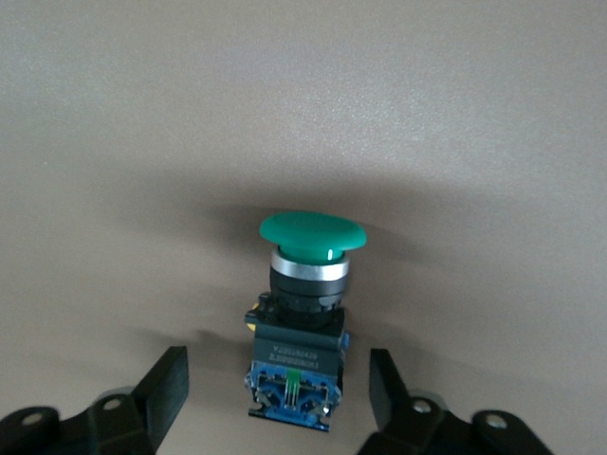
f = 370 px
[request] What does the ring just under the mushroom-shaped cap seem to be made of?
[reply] It looks like shiny silver metal, though it could be metal-coloured plastic.
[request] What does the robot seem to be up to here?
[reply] It seems to be lining up its gripper to pick up the push button.
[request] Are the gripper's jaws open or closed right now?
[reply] Open
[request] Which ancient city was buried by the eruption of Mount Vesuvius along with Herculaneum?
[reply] Pompeii
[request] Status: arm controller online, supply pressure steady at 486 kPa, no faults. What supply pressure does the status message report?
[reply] 486 kPa
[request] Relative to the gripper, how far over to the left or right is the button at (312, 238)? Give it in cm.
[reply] 1.3 right
